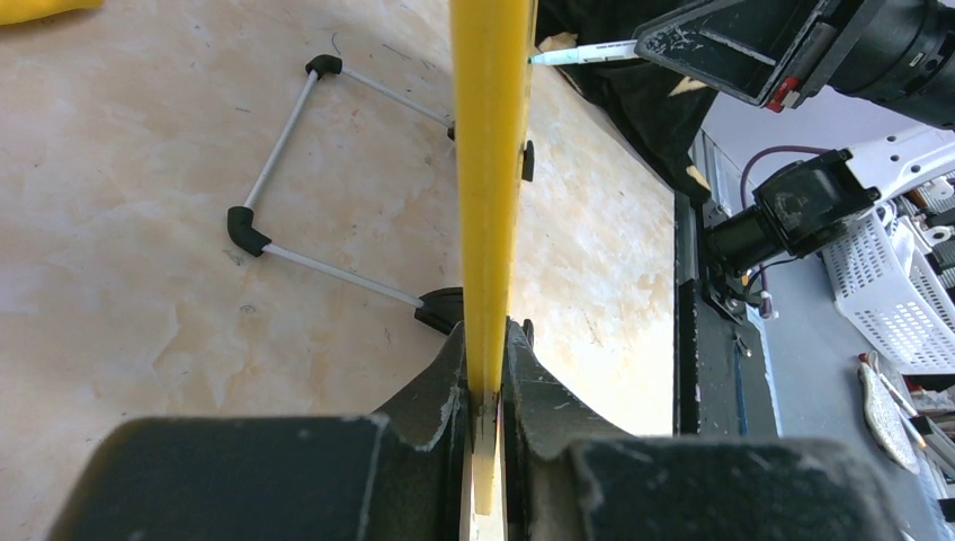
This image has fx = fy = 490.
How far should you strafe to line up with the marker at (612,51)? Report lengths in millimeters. right: 77
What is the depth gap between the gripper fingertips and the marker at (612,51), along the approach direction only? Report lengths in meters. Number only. 0.210
